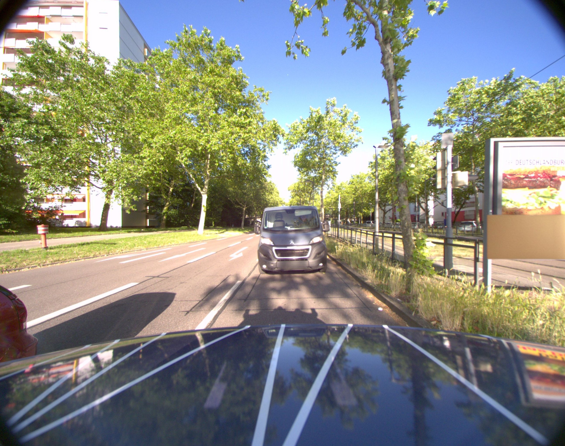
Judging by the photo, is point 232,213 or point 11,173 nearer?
point 11,173

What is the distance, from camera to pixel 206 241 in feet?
64.3

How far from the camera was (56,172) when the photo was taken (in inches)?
547

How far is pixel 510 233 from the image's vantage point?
3199 mm

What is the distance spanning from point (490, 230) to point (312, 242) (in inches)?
138

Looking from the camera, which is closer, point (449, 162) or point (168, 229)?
point (449, 162)

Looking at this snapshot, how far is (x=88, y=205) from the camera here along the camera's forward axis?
112 feet

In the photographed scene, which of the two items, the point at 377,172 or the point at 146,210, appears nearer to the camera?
the point at 377,172

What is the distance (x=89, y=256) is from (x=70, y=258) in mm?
691

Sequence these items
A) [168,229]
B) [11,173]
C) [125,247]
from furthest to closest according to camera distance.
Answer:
[168,229], [11,173], [125,247]

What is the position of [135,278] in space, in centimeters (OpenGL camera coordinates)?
(-493, -178, -658)

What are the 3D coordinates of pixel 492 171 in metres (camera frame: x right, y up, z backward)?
(3.38, 0.87, -3.22)

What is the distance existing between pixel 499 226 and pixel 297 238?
3.92 m

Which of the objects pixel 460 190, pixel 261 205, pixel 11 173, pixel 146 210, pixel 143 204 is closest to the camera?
pixel 460 190

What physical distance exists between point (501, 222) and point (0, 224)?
2366 centimetres

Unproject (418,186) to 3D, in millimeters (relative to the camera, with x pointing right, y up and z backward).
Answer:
(2851, 819, -4199)

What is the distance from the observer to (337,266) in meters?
6.89

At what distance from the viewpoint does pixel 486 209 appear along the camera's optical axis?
326cm

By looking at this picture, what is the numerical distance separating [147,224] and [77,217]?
34.4 feet

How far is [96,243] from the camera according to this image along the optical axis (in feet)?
42.5

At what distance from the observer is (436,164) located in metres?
5.85

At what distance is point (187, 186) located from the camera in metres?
38.1

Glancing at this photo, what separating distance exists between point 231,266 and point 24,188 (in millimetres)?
18123
